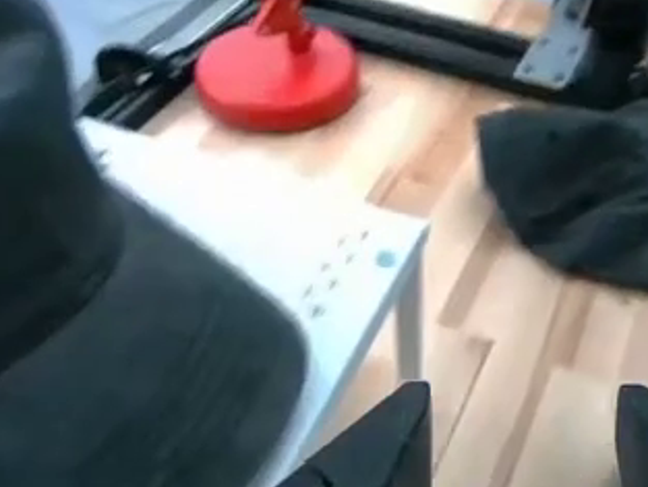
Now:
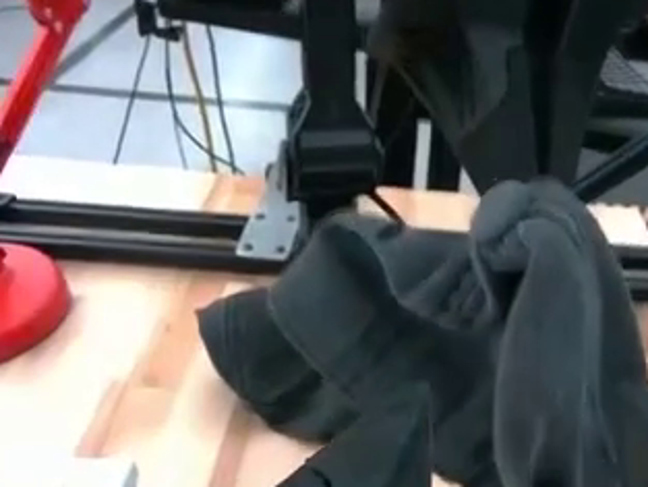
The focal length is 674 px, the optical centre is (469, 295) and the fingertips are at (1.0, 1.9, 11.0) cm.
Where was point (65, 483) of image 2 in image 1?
[369, 228]
